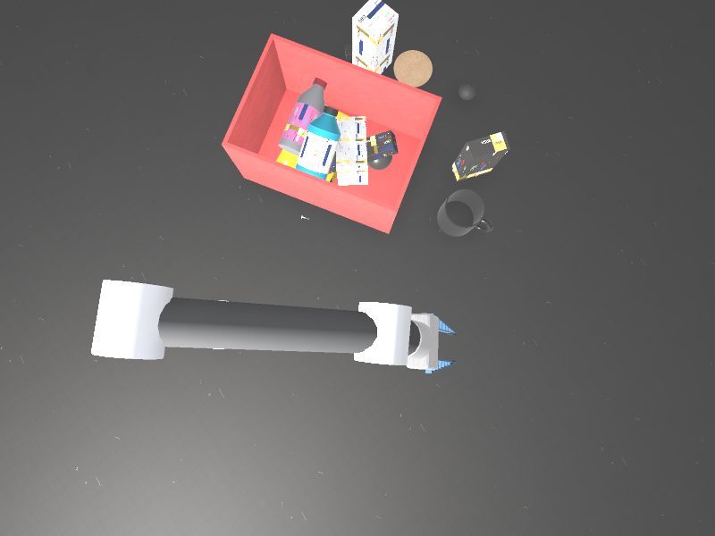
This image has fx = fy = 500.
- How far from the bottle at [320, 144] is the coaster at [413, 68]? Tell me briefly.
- roughly 42.0 cm
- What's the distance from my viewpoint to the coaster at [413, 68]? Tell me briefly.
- Maybe 126.6 cm.
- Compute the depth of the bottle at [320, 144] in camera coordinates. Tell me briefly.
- 101.2 cm, roughly.
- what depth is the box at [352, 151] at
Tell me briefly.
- Roughly 104.8 cm from the viewpoint.
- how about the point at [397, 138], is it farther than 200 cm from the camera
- No.
